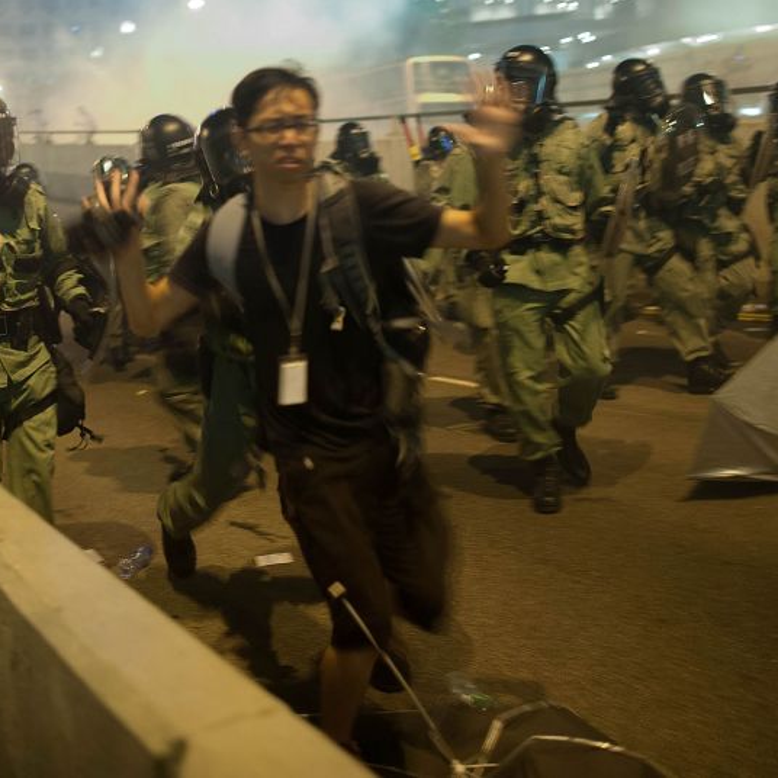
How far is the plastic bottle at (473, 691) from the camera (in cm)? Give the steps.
Opposite edges: (449, 674), (485, 710)
True size ~ 15.7 cm
Size in the image = sqrt((485 - 449)**2 + (710 - 674)**2) = 51 px
Focal length ~ 1120 px
Depth = focal length * true size / size in the image = 1120 * 15.7 / 51 = 344.8 cm
